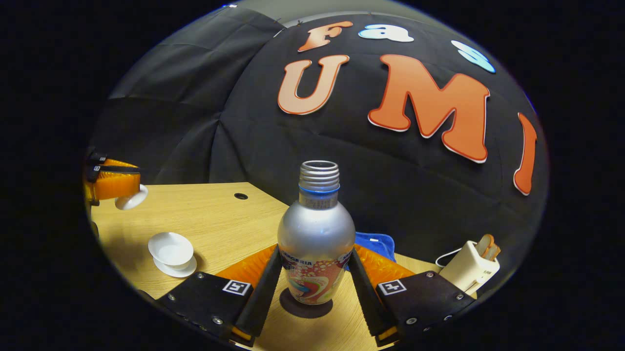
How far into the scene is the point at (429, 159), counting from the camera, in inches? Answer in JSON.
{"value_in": 11.7}
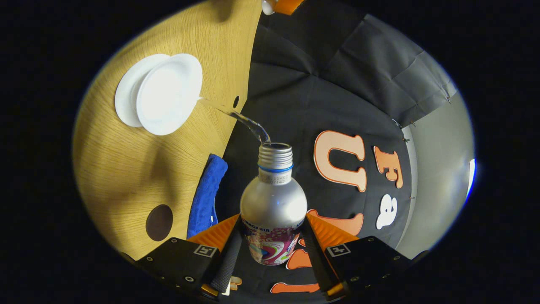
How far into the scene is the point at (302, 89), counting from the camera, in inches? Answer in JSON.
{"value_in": 24.0}
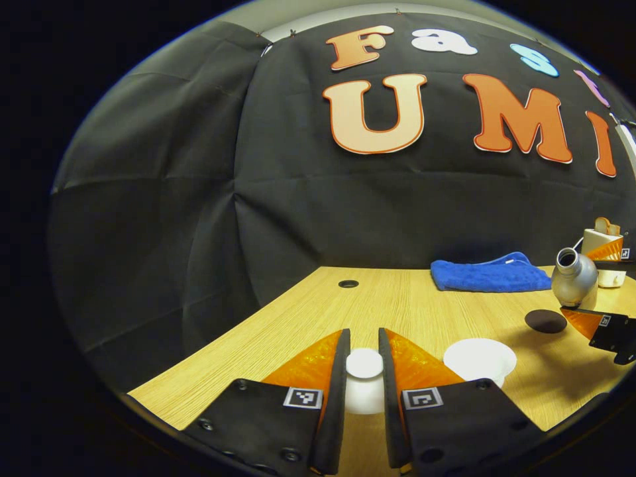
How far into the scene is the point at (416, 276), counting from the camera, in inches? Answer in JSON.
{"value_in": 22.3}
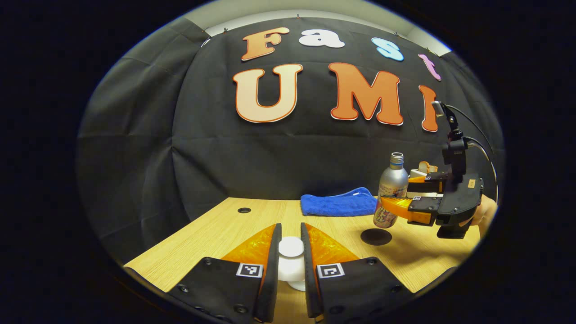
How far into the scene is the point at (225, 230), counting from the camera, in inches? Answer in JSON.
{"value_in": 14.8}
